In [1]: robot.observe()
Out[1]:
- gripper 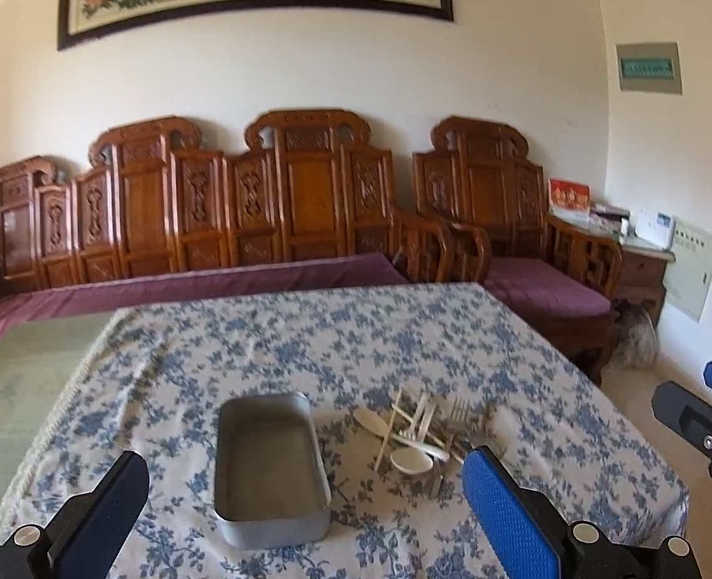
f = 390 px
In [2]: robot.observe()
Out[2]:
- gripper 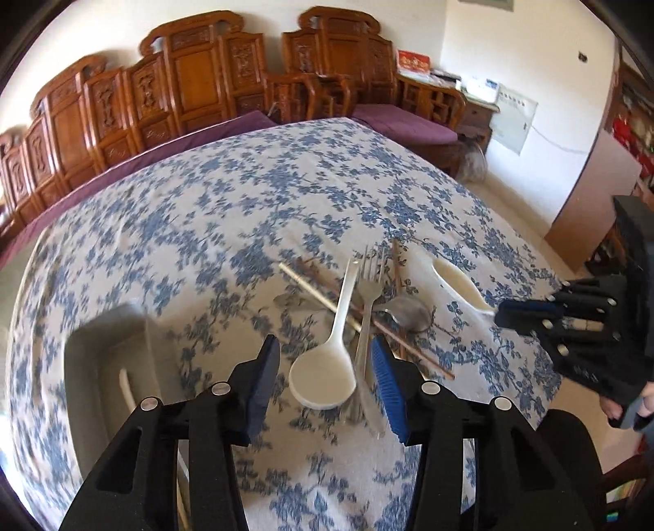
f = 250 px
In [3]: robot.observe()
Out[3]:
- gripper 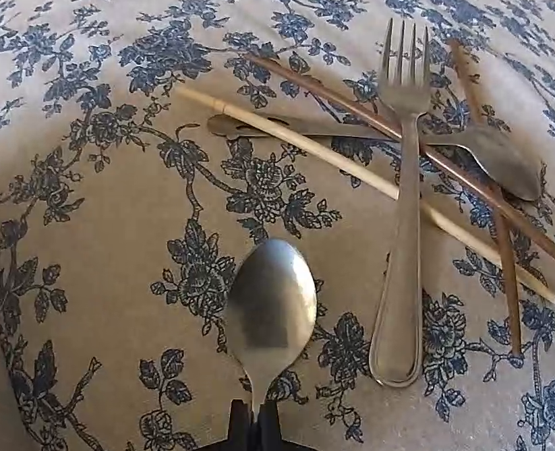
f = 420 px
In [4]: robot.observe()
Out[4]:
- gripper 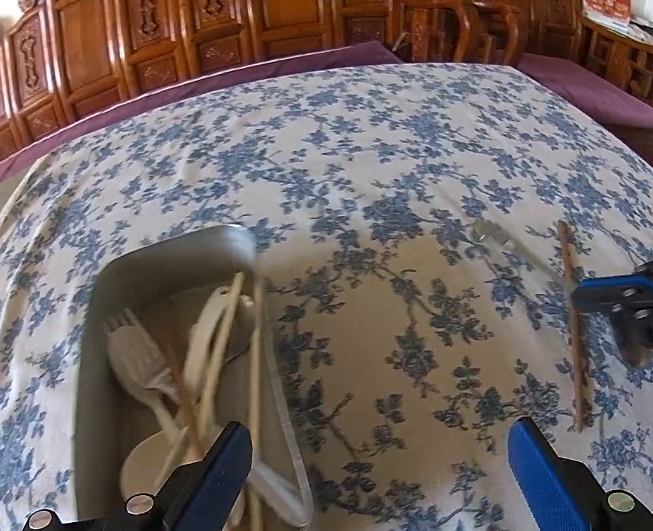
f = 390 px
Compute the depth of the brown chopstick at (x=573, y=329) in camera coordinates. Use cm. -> Estimated at 23.4 cm.
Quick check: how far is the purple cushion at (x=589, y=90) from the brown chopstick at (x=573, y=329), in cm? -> Close to 103.2 cm.
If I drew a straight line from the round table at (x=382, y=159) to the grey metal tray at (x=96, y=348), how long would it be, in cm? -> About 32.5 cm apart.
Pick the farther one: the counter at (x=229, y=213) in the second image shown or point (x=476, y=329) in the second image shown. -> It's the counter at (x=229, y=213) in the second image shown.
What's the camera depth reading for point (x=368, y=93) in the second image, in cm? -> It's roughly 118.2 cm from the lens.
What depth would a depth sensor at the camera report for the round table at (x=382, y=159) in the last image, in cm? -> Approximately 40.5 cm.
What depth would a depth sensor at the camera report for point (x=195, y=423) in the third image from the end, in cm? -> The camera is 6.1 cm from point (x=195, y=423) in the third image from the end.
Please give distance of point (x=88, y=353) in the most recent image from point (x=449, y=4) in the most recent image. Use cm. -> Approximately 94.0 cm.
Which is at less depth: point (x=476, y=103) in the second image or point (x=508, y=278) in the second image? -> Pretty sure it's point (x=508, y=278) in the second image.
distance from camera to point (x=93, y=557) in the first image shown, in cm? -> Point (x=93, y=557) in the first image shown sits about 6.0 cm away.
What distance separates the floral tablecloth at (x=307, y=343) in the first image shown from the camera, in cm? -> About 74.6 cm.
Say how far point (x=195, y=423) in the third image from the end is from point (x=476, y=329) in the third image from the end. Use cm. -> Around 27.3 cm, point to point.
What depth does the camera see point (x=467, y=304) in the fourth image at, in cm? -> That's 26.1 cm.
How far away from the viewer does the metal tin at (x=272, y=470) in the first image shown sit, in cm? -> The depth is 44.1 cm.
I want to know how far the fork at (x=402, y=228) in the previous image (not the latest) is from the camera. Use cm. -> It's roughly 15.4 cm from the lens.
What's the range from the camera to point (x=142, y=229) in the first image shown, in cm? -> 145.6 cm from the camera.
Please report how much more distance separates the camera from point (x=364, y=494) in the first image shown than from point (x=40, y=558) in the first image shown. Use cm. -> Estimated 36.8 cm.
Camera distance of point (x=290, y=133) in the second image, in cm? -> About 55.4 cm from the camera.
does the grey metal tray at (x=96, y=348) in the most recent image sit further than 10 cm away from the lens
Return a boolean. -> True
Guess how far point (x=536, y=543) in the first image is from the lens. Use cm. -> Roughly 6.9 cm from the viewpoint.
